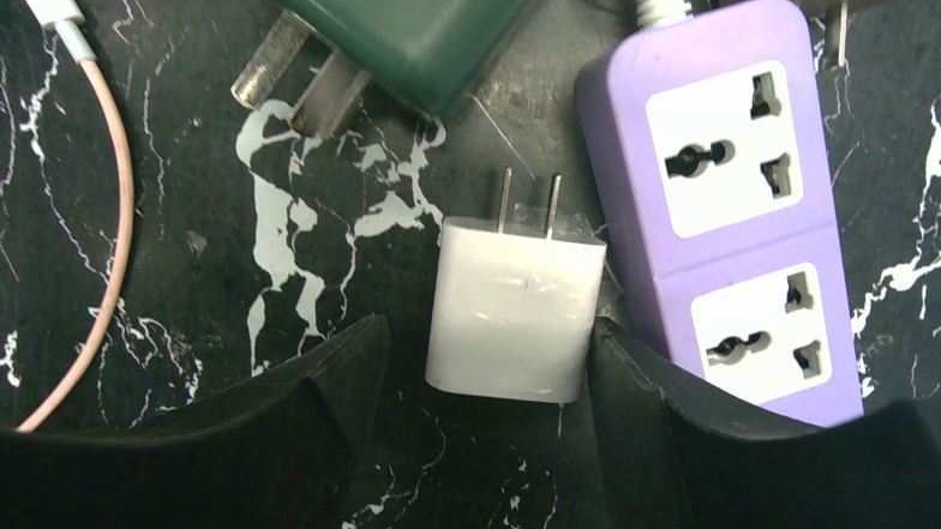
gripper axis vs the green adapter: inside 1 in? (yes/no) no
What's the sideways correction so the jaws line up with the plug seen at 517,286? right: 0.4 in
